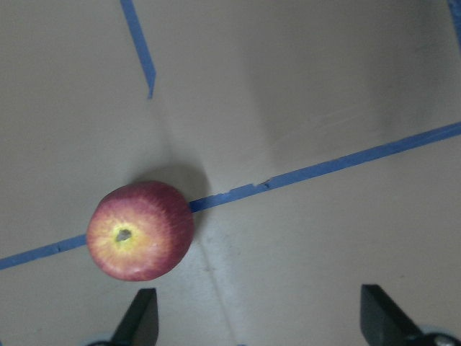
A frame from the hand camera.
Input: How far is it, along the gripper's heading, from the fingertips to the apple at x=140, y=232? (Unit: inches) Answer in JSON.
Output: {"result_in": 2.9}
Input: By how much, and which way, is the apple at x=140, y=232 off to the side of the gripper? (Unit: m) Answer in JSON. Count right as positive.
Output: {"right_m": -0.076}
